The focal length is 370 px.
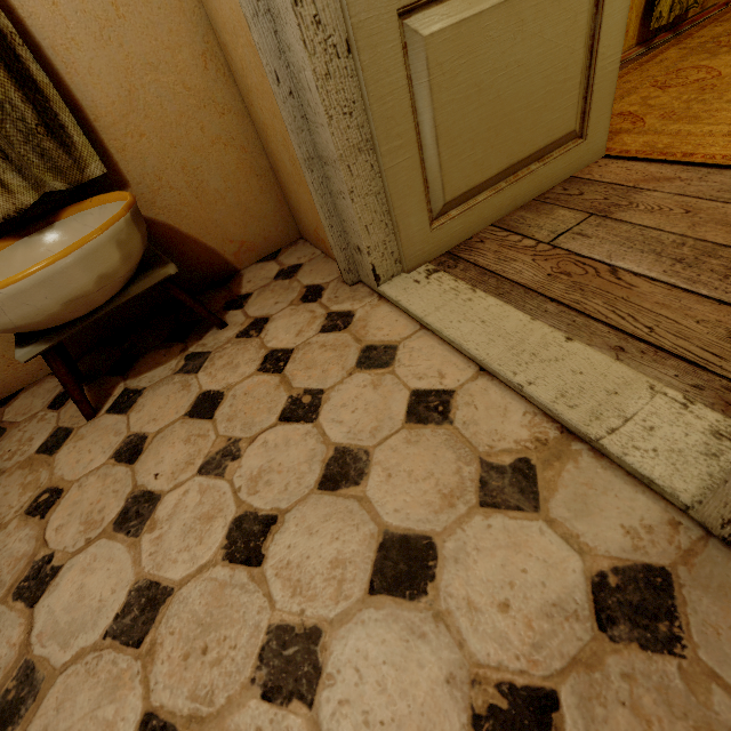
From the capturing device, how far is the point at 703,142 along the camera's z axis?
153cm

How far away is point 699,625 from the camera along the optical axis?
58 cm

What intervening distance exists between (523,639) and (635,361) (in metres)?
0.71

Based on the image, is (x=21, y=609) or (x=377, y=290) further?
(x=377, y=290)

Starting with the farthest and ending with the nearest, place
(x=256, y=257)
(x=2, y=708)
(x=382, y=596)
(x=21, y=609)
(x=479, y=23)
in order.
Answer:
(x=256, y=257) > (x=479, y=23) > (x=21, y=609) > (x=2, y=708) > (x=382, y=596)

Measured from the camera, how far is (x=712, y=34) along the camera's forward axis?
94.0 inches

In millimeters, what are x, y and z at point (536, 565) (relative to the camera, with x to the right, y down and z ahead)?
(325, 382, 696)

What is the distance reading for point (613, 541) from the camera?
69 centimetres

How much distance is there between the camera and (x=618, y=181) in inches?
60.3

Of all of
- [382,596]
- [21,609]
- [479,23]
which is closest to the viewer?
[382,596]

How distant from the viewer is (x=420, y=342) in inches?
47.2

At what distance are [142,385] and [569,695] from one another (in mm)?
1572

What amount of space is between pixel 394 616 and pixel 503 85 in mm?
1560

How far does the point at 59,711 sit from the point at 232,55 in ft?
6.59

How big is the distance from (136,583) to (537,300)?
1370 mm

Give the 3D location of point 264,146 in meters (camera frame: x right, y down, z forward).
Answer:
(-0.47, -1.02, 1.70)

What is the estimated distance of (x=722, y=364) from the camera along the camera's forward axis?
865 mm

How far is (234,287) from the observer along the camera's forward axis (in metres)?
1.84

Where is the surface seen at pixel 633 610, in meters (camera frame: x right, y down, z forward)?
(0.45, 0.41, 0.62)

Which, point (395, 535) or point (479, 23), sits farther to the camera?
point (479, 23)

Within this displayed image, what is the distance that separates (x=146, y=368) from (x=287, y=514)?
1034mm

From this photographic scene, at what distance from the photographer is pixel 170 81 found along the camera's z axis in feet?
4.73

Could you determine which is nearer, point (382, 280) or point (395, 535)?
point (395, 535)
